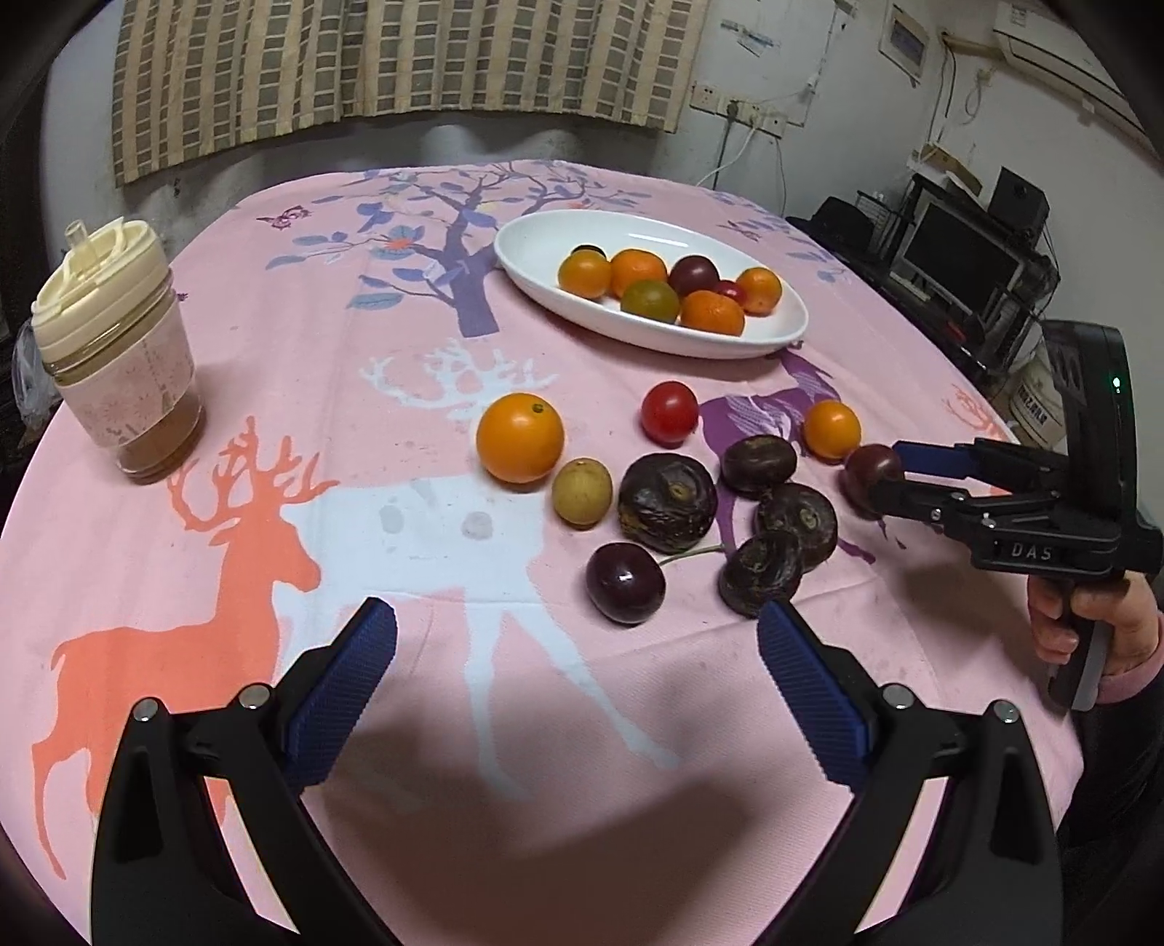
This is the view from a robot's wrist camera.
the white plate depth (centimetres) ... 34.2
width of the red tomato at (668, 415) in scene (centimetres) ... 3.2
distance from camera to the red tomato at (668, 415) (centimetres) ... 21.4
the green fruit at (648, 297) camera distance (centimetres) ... 25.8
